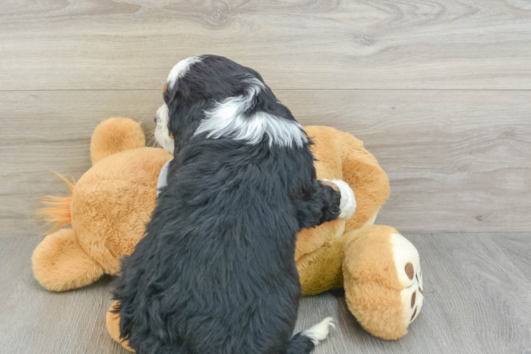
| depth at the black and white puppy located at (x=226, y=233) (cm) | 51.3 |
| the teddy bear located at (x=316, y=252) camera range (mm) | 644 |
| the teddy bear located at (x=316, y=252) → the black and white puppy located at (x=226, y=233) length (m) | 0.164 |
